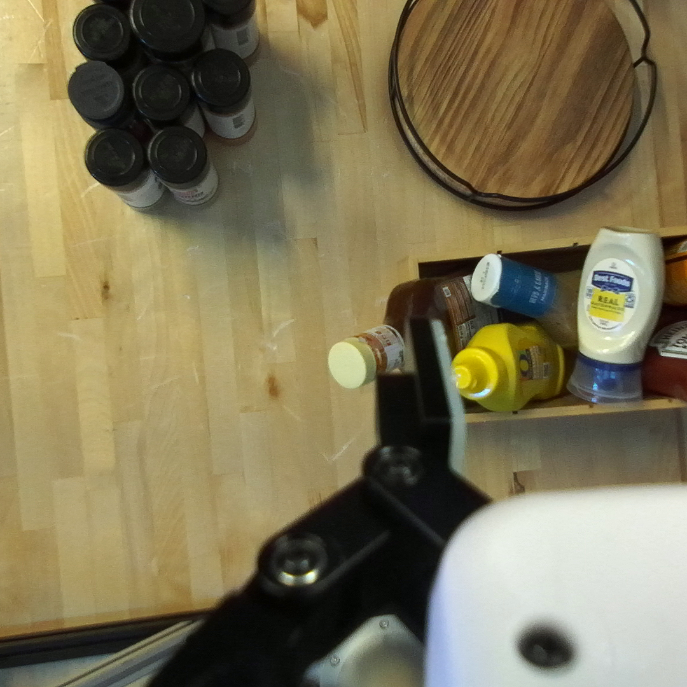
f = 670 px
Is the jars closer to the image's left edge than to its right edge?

Yes

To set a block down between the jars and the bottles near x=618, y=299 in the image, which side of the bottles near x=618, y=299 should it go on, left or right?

Left

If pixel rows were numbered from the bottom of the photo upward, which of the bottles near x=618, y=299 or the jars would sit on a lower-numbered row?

The bottles

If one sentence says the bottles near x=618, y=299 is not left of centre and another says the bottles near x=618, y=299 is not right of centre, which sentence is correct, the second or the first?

The first

